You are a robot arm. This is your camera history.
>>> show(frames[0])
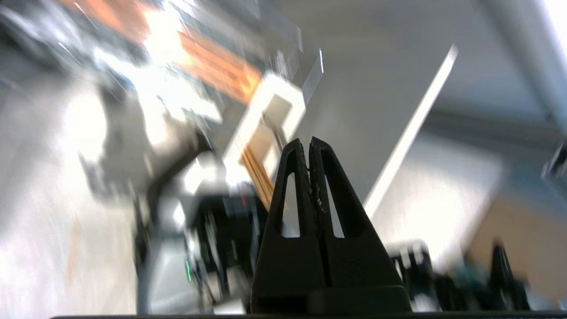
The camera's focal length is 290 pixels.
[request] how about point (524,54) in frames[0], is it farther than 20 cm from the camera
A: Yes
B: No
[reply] A: Yes
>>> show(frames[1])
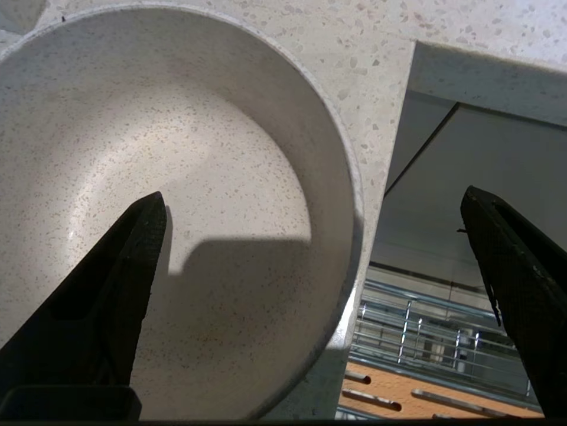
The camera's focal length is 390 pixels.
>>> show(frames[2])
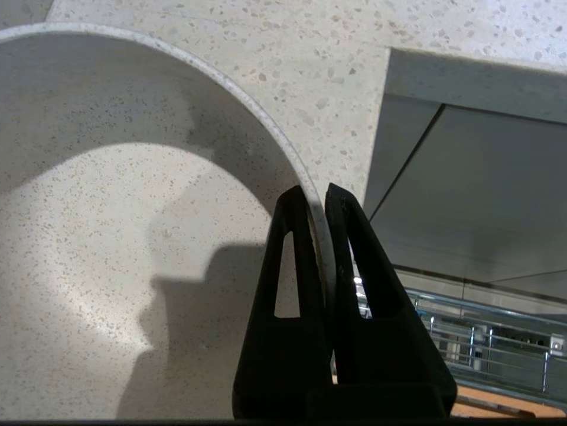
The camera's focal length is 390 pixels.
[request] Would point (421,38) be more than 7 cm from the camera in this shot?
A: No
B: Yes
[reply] B: Yes
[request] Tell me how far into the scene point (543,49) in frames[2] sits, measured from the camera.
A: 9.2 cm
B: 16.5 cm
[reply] B: 16.5 cm
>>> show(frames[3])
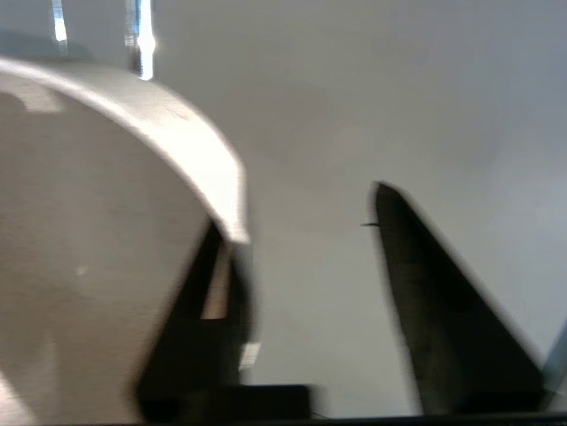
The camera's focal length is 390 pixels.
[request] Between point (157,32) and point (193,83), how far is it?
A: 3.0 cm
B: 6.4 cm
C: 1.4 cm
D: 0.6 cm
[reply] A: 3.0 cm
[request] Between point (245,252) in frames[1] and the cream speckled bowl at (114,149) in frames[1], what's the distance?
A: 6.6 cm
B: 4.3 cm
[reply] A: 6.6 cm
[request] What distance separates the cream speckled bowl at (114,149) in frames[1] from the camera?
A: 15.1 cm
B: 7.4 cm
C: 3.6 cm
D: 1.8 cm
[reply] A: 15.1 cm
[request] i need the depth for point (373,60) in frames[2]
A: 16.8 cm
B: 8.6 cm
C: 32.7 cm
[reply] A: 16.8 cm
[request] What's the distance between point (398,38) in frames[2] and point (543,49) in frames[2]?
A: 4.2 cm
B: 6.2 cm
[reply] B: 6.2 cm
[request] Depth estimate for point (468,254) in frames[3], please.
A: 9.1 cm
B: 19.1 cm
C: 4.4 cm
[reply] B: 19.1 cm
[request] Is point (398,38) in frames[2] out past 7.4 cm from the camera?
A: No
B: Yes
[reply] B: Yes
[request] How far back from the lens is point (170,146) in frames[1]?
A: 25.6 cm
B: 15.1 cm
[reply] B: 15.1 cm
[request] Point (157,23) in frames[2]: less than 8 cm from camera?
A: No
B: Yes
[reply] A: No
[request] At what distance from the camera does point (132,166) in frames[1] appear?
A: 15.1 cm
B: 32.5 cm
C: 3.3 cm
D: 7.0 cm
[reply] A: 15.1 cm
